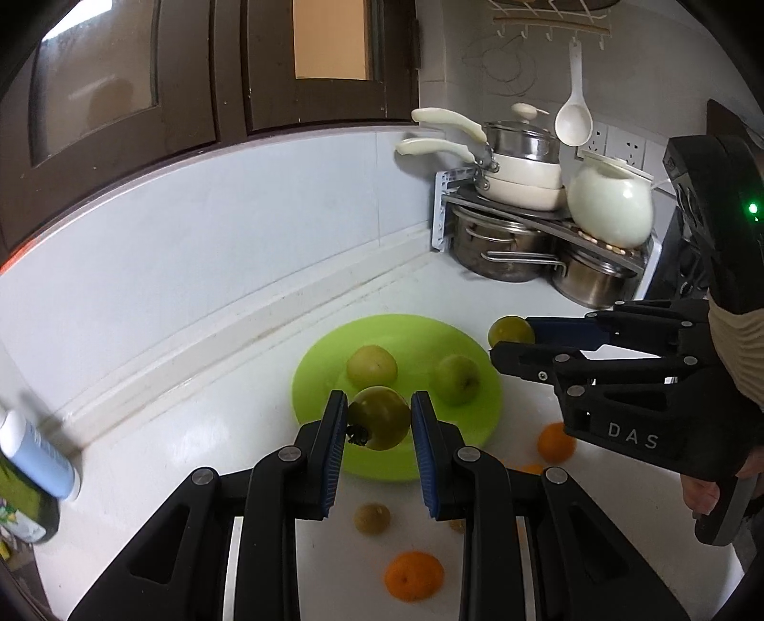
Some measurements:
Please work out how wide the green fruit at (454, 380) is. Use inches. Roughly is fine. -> Probably around 2 in.
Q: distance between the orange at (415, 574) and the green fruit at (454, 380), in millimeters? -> roughly 178 mm
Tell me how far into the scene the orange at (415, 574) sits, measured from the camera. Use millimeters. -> Looks like 143 mm.
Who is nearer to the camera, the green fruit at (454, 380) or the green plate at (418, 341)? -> The green fruit.
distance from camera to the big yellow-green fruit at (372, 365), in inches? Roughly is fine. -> Maybe 11 in.
